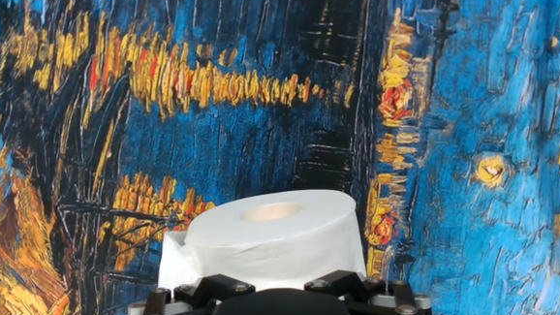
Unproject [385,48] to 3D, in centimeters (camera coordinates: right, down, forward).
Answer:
(8.4, -8.7, 35.2)

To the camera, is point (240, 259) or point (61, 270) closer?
point (240, 259)

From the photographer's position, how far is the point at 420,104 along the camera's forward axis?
35.4cm

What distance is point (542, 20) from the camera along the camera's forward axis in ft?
1.13

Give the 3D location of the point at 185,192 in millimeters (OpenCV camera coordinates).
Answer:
(-78, 29, 360)

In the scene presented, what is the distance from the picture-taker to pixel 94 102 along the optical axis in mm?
358

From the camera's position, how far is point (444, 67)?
13.85 inches

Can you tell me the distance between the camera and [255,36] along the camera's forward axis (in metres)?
0.35

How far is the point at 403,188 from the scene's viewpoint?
35.9 centimetres

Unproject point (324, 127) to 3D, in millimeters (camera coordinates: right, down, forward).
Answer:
(36, -24, 356)

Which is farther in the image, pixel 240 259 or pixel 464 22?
pixel 464 22

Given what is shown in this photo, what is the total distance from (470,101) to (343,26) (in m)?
0.12

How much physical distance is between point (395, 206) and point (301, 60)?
14.2 cm

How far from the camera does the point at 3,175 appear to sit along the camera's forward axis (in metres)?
0.36

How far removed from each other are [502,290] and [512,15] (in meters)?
0.22

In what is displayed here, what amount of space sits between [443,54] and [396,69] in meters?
0.04

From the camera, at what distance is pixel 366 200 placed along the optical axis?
0.36 metres

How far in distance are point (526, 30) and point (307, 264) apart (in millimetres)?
272

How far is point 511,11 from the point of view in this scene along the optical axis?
0.34m

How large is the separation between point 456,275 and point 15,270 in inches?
14.51

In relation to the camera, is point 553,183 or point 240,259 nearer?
point 240,259
